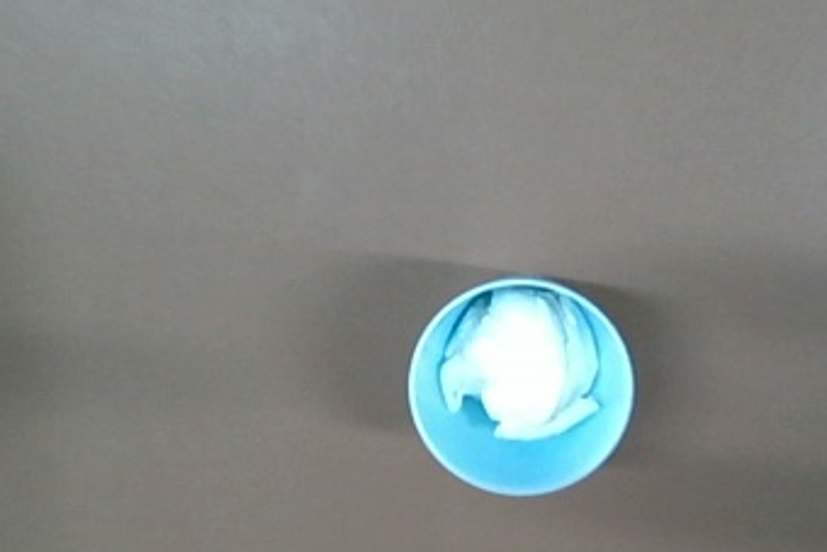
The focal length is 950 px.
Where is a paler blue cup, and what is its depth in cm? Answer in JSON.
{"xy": [492, 465], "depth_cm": 34.6}
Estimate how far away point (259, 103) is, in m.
0.385
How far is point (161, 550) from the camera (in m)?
0.432
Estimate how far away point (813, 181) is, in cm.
38.6
